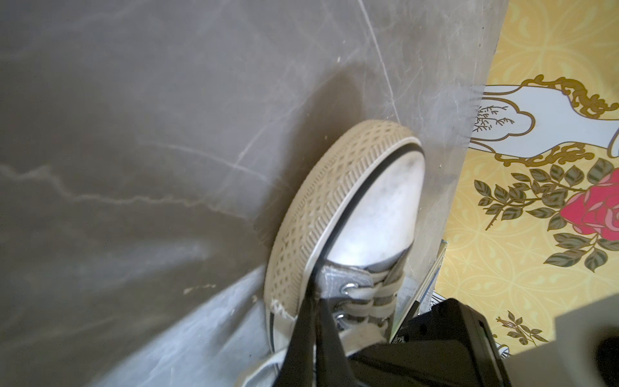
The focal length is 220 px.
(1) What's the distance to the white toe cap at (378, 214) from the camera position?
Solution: 9.2 centimeters
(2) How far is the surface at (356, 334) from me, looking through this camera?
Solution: 10.7 centimeters
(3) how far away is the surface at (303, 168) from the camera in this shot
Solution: 10.6 centimeters
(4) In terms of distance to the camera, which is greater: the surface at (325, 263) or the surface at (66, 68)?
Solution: the surface at (325, 263)
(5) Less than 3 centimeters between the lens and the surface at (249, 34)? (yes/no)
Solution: no
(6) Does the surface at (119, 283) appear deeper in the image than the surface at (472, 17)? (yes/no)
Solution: no
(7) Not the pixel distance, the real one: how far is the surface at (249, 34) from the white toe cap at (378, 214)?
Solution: 7.9 centimeters
